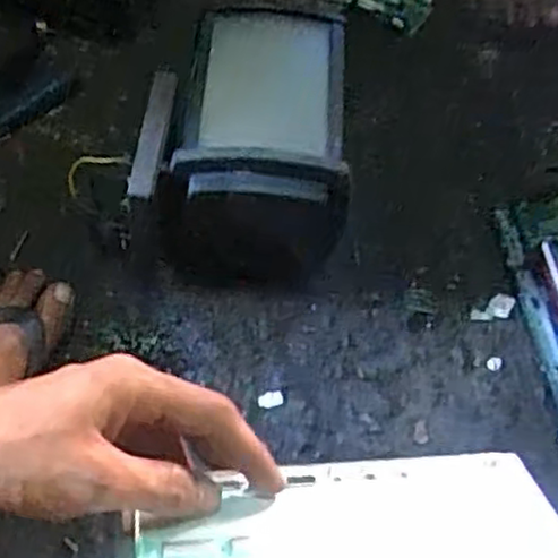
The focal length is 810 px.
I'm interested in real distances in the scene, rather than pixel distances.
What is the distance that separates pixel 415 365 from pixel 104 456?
1.446ft

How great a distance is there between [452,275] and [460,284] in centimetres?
1.2

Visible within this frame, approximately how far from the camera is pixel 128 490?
0.330 metres

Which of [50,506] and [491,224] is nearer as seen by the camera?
[50,506]

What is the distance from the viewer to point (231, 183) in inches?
25.23

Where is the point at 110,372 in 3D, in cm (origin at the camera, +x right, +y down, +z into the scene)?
(-7.2, 4.0, 34.1)

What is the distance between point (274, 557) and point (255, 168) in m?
0.351

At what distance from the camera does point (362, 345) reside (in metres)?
0.729

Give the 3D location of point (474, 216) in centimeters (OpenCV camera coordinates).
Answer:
(17.7, -5.7, 79.9)

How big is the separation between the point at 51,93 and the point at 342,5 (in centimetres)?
35.5

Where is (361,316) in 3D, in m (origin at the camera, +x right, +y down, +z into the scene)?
(0.070, 0.034, 0.743)

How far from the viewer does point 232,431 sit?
364 mm

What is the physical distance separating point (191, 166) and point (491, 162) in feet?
1.042

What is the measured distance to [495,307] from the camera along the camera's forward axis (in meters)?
0.762

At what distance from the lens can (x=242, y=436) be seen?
36.6cm

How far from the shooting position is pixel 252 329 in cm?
72.0

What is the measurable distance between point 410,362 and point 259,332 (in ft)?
0.429

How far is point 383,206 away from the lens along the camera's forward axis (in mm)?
814

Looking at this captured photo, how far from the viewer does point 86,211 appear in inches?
29.00
